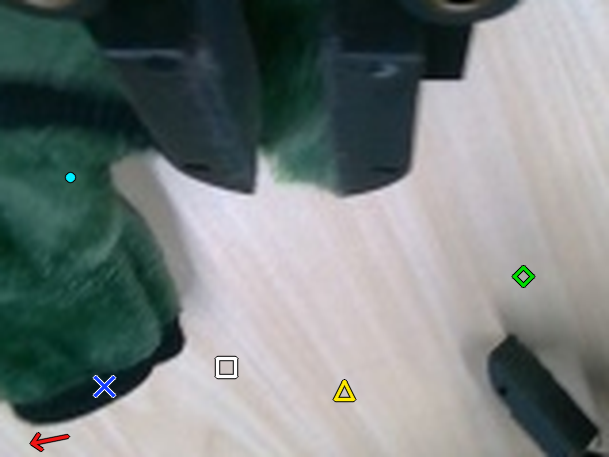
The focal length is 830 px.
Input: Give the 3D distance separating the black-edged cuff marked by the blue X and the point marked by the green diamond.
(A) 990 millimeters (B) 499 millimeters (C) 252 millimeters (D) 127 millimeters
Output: D
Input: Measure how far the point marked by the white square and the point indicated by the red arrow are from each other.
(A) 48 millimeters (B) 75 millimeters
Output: B
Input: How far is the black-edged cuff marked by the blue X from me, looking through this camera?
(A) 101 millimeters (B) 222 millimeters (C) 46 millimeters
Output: B
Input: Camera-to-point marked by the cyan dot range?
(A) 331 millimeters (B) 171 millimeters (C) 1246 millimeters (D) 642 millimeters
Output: B
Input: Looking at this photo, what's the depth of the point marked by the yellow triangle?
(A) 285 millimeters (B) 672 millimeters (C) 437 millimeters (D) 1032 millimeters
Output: A
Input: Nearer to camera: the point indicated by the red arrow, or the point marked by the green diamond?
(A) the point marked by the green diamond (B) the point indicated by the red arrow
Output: A
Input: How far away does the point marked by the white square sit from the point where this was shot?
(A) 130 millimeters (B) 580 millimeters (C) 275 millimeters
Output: C
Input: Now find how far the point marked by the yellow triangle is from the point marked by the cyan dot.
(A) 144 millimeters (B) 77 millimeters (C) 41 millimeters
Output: A
